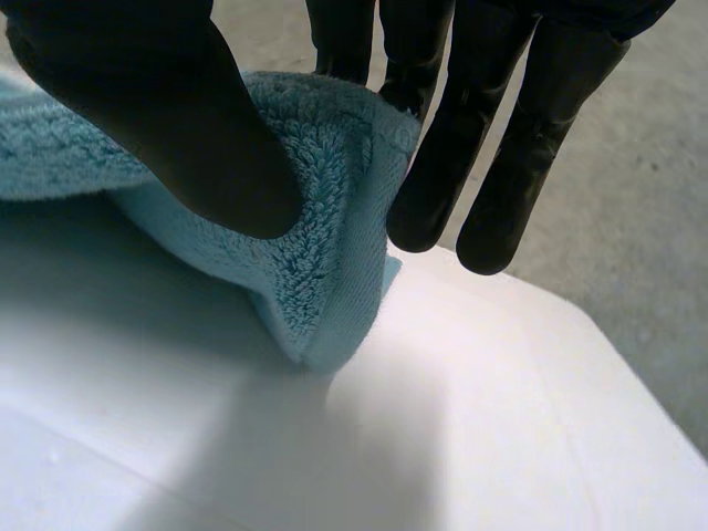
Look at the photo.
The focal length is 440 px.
(1) Tell me which of the surface at column 607, row 368 and the surface at column 676, row 414 is more distant from the lens.
Solution: The surface at column 676, row 414 is the farther one.
(2) Tell me which of the surface at column 602, row 488 and the surface at column 626, row 299 is more distant from the lens.
Solution: The surface at column 626, row 299 is the farther one.
(3) Please tell me the depth of the surface at column 589, row 321 as seen from the camera. (Unit: mm)
Solution: It's about 574 mm away.
